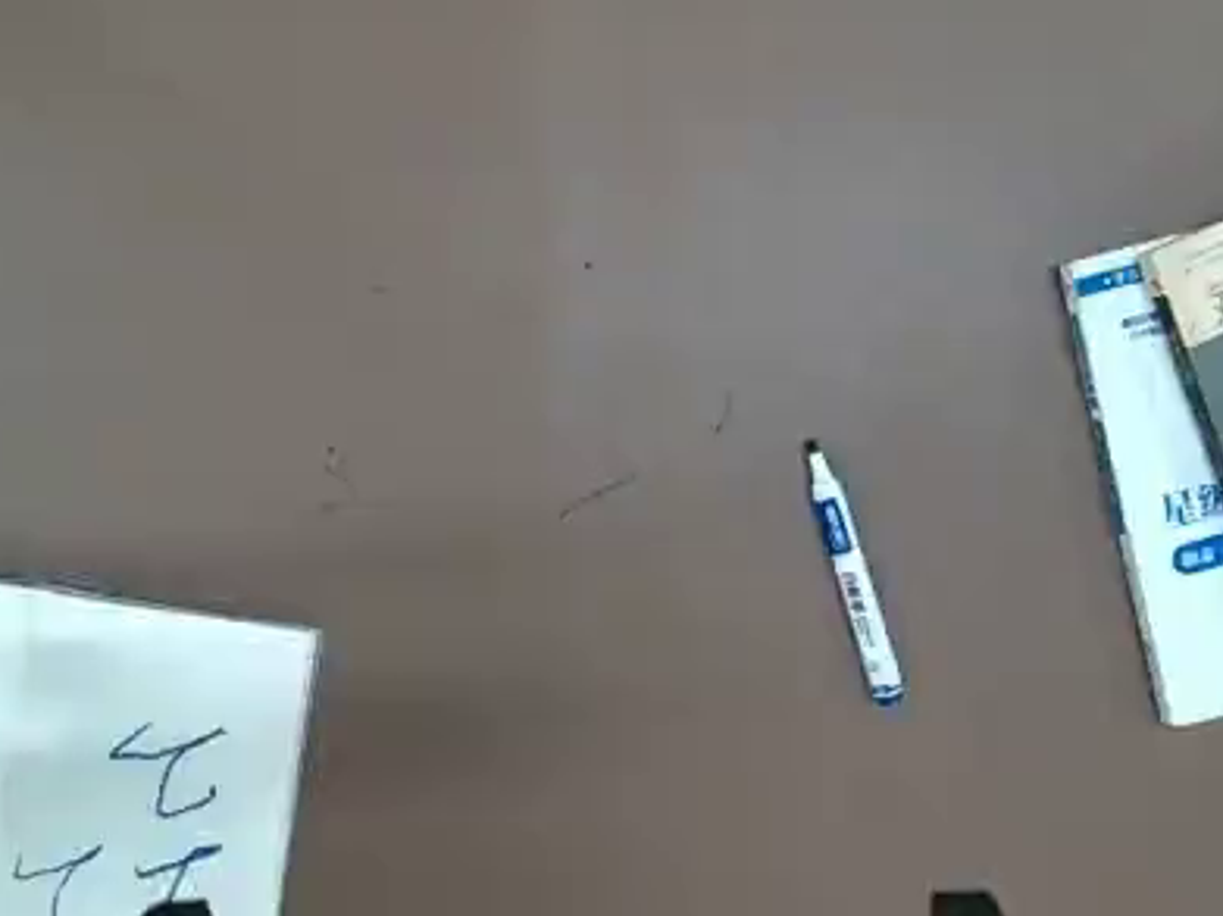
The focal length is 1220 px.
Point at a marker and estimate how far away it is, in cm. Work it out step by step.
Location: (824, 489)
Opposite edges: (811, 441), (892, 704)
Size in pixels = sqrt((892 - 811)**2 + (704 - 441)**2) = 275 px
Real size ~ 13.7 cm
Depth = focal length * real size / size in pixels = 1220 * 13.7 / 275 = 60.8 cm
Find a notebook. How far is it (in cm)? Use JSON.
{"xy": [17, 767], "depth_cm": 59.6}
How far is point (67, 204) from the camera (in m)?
0.584
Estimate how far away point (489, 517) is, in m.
0.600
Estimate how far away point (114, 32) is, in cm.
57.8
